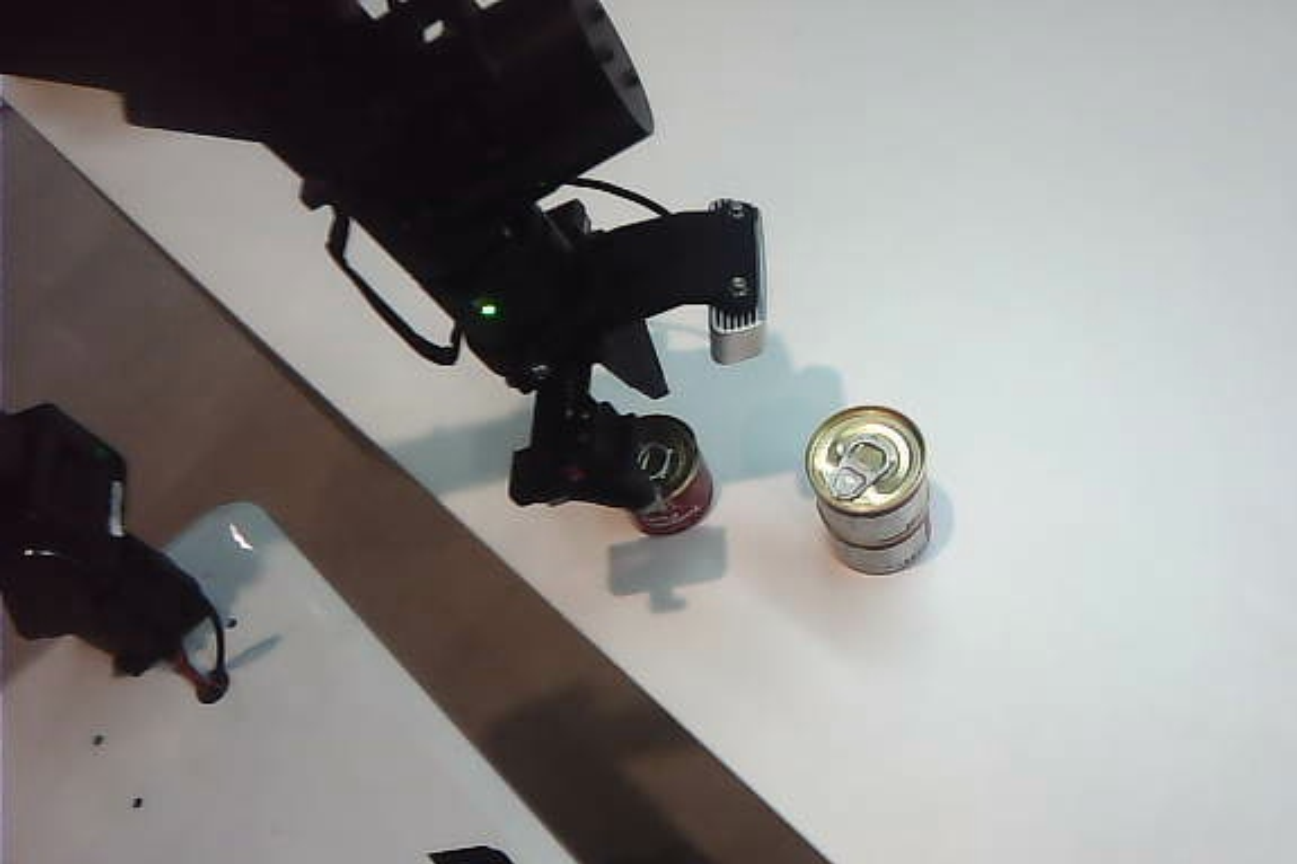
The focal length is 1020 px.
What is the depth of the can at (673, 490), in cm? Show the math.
Real span ≈ 5.9 cm
Endpoints: (671, 532), (677, 419)
Span in the image = √((677 − 671)² + (532 − 419)²) = 113 px
Distance = focal length × real span ÷ span in the image = 1020 × 5.9 ÷ 113 = 53.3 cm
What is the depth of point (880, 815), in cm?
45.8
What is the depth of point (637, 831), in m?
1.257
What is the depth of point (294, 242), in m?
0.714
